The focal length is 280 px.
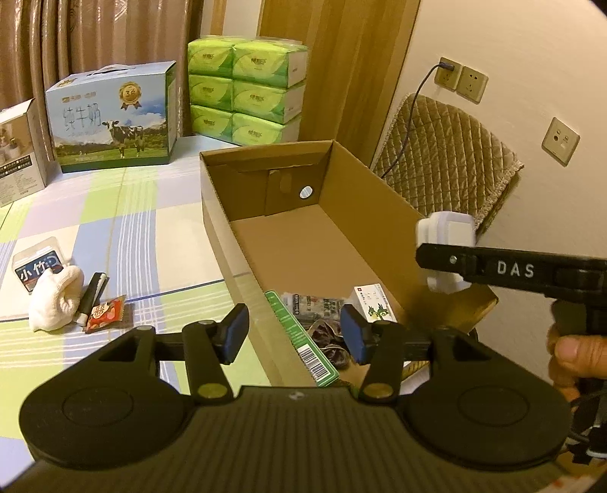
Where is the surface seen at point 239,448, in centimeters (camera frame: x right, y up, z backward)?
(-1.1, -4.0, -4.3)

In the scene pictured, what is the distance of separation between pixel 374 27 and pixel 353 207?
620 mm

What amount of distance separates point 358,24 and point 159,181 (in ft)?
2.190

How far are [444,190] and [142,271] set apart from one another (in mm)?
735

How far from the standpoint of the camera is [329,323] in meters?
0.317

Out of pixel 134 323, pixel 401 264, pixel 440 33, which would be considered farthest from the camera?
pixel 440 33

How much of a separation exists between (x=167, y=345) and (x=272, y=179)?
0.360 meters

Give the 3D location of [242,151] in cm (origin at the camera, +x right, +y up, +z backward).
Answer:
(-7.3, 12.2, -36.9)

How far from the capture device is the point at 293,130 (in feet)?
2.041

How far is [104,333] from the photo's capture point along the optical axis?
0.905ft

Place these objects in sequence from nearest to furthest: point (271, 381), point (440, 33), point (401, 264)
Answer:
point (271, 381)
point (401, 264)
point (440, 33)

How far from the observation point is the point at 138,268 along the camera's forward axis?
1.159ft

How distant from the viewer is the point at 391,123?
2.681 feet

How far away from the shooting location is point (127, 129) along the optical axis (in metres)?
0.460

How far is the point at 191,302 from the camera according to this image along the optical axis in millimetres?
336

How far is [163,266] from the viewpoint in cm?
36.5

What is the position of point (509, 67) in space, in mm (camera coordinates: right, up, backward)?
(547, 447, -468)

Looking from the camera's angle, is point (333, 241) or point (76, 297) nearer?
point (76, 297)

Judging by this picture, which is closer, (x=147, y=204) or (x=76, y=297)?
(x=76, y=297)

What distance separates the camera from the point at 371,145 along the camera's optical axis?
971 mm

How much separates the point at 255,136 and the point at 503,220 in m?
0.679

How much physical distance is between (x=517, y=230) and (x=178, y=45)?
5.076 ft

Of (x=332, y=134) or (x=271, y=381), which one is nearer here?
(x=271, y=381)
